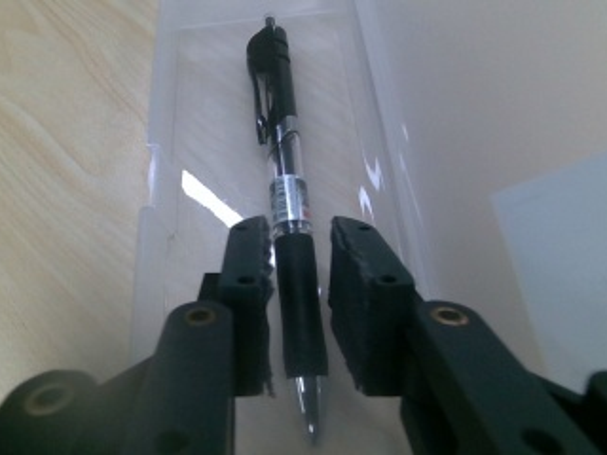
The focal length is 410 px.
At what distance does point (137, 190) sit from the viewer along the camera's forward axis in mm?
139

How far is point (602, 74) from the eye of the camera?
0.161 m

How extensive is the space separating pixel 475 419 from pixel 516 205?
0.061 metres

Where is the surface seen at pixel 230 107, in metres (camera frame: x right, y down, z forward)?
(-0.028, -0.046, 0.154)

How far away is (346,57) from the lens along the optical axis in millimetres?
164

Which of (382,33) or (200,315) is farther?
(382,33)

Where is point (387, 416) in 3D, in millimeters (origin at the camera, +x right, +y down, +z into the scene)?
(22, 50, 111)

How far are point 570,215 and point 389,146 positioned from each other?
66 millimetres

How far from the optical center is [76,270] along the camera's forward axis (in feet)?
0.414

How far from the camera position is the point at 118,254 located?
129mm

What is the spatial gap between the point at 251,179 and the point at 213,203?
1.6 cm

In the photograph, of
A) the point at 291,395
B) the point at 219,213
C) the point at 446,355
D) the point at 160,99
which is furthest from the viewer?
the point at 160,99

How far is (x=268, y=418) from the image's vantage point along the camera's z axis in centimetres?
10.7

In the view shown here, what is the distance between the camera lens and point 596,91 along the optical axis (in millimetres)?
158

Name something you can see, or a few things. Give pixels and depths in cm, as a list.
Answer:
- black pen [285, 181]: 11.0 cm

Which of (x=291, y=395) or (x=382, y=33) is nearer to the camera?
(x=291, y=395)

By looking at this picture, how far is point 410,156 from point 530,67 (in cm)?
6.2

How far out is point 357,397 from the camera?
0.113 meters
